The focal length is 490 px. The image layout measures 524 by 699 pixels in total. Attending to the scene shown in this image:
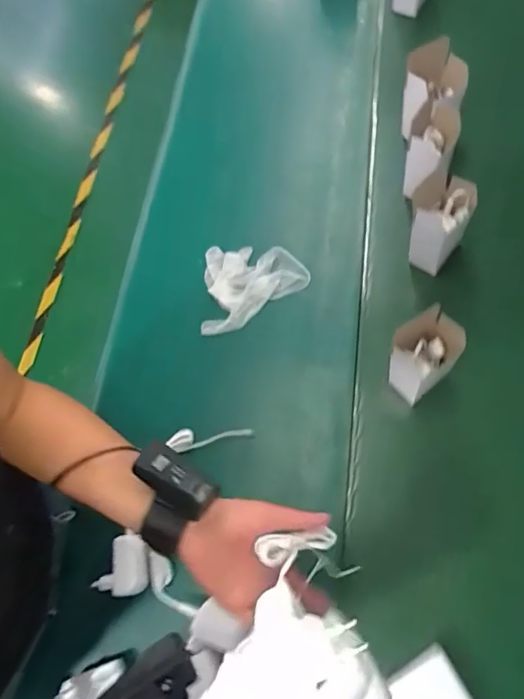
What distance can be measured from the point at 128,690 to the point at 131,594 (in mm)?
247

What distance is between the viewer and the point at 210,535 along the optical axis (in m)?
0.403

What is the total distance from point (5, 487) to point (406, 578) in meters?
0.413

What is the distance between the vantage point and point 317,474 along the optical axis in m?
0.588

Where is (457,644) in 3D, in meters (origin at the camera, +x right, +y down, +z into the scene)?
(0.197, 0.298, 0.494)

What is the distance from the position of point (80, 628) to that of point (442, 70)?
2.700ft

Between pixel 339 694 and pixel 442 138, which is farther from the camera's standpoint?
pixel 442 138

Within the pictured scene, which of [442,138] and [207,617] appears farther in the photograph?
[442,138]

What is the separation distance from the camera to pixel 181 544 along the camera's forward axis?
0.403m

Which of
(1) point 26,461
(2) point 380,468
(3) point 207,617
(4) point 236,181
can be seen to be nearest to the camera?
(1) point 26,461

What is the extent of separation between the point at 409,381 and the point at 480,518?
16.9 centimetres

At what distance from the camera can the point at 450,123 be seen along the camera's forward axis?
2.148 feet

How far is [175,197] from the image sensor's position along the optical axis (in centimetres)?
117.2

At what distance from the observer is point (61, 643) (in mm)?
536

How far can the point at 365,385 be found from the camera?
676mm

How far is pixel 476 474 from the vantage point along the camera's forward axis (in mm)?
554

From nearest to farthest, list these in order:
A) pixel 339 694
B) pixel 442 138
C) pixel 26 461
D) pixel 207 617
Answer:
1. pixel 339 694
2. pixel 26 461
3. pixel 207 617
4. pixel 442 138

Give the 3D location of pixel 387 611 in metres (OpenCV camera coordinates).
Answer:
(0.133, 0.278, 0.521)

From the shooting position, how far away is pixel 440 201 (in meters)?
0.638

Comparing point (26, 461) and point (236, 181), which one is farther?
point (236, 181)

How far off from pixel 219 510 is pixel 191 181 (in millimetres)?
891

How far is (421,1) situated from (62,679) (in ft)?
3.826

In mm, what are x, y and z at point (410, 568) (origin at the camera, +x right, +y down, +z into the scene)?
(163, 240, 536)
